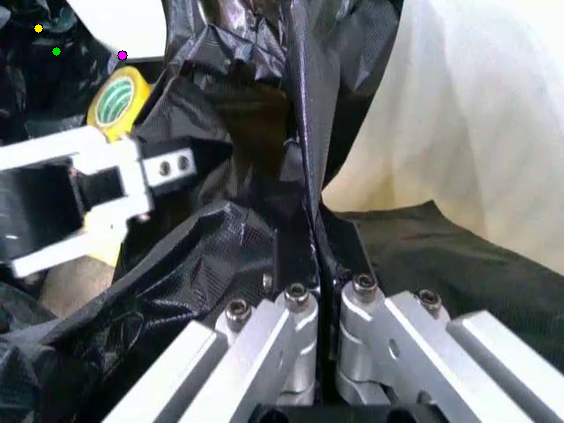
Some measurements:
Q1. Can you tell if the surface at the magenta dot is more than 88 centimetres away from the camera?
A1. No

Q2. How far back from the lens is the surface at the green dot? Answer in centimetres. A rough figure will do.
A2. 59 centimetres

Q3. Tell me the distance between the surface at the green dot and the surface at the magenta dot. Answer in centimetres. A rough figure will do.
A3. 12 centimetres

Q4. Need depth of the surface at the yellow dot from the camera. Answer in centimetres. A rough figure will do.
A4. 56 centimetres

